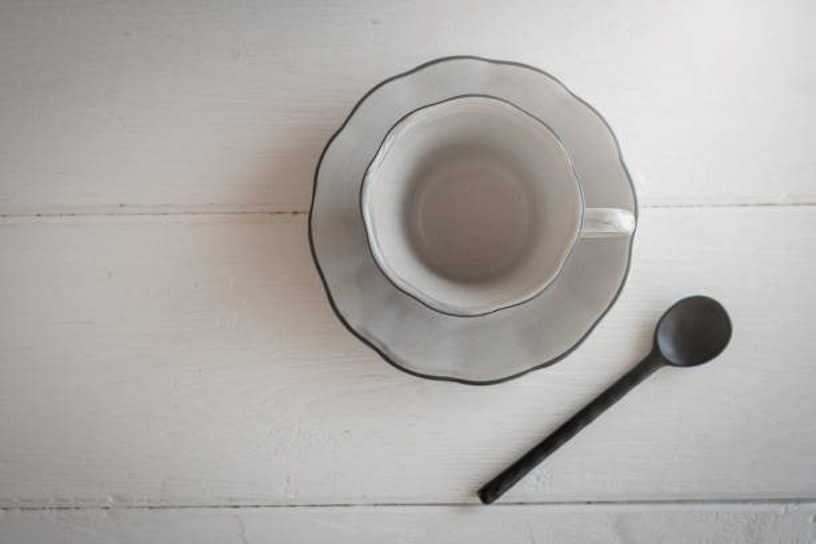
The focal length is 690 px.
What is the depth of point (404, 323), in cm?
31.0
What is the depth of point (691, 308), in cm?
33.5
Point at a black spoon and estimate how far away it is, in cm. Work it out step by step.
Position in the image: (671, 347)
Edges: (482, 499), (722, 307)
Span in the image = √((722 − 482)² + (499 − 307)²) = 307 px
Physical span ≈ 15.0 cm
Depth = focal length × physical span / span in the image = 690 × 15.0 / 307 = 33.7 cm
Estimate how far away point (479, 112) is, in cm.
28.6
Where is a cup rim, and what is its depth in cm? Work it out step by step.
Position in the image: (414, 288)
Edges: (374, 259), (576, 171)
Span in the image = √((576 − 374)² + (259 − 171)²) = 220 px
Physical span ≈ 8.9 cm
Depth = focal length × physical span / span in the image = 690 × 8.9 / 220 = 27.9 cm
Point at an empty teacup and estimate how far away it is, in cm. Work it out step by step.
Position in the image: (478, 206)
Edges: (363, 190), (632, 227)
Span in the image = √((632 − 363)² + (227 − 190)²) = 272 px
Physical span ≈ 12.0 cm
Depth = focal length × physical span / span in the image = 690 × 12.0 / 272 = 30.4 cm
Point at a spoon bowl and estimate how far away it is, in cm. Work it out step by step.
Position in the image: (692, 331)
Edges: (660, 352), (724, 311)
Span in the image = √((724 − 660)² + (352 − 311)²) = 76 px
Physical span ≈ 3.7 cm
Depth = focal length × physical span / span in the image = 690 × 3.7 / 76 = 33.6 cm
